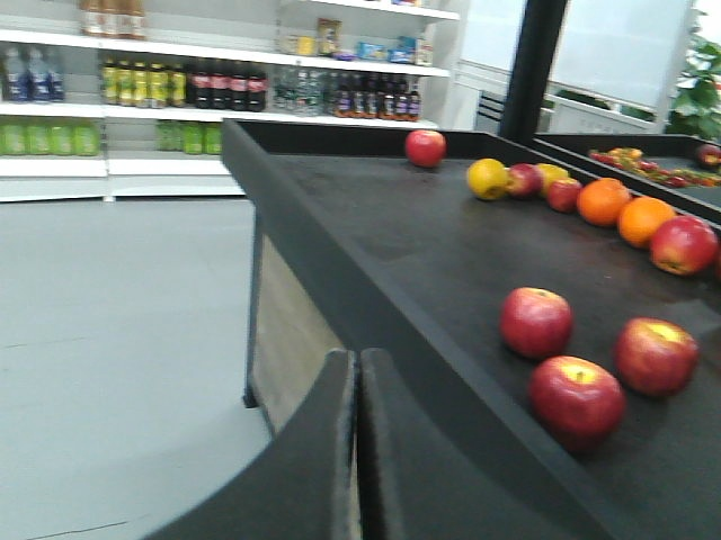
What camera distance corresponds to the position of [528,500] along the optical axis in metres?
0.411

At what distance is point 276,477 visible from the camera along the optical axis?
71 mm

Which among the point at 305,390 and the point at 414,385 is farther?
the point at 305,390

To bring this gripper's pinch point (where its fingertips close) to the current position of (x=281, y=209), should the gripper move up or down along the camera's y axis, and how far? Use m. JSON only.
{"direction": "up", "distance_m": 0.100}

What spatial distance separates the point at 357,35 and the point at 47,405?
2.671 metres

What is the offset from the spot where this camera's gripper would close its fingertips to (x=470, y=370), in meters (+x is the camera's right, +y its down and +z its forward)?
(0.096, 0.072, 0.363)

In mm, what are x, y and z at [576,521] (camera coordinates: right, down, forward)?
(143, 178, 372)

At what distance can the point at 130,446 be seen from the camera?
133.8 cm

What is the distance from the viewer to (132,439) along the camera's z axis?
4.452ft

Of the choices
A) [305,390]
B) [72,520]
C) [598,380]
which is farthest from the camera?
[72,520]

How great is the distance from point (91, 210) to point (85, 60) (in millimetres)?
826

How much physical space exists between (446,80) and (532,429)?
3.129 m

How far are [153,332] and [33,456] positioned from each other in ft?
1.802

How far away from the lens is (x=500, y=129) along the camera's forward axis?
4.968 ft

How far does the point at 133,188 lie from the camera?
2.759 meters

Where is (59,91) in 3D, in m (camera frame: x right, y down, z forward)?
(-1.403, -0.758, 2.629)

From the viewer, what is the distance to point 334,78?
3193mm

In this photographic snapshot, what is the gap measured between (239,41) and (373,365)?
326.8cm

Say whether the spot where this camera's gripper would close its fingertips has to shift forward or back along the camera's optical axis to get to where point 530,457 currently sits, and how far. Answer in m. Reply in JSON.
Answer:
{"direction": "forward", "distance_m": 0.285}

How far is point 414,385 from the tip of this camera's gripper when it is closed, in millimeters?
441

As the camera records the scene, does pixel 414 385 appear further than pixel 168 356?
No

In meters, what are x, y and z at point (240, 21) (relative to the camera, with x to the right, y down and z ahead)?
(-0.643, -1.256, 3.037)

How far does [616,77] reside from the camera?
1.990 meters

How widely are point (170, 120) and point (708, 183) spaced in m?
2.505

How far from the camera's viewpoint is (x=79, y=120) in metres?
2.718

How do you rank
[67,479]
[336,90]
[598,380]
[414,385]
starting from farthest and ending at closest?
[336,90]
[67,479]
[414,385]
[598,380]

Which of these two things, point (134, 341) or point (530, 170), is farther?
point (134, 341)
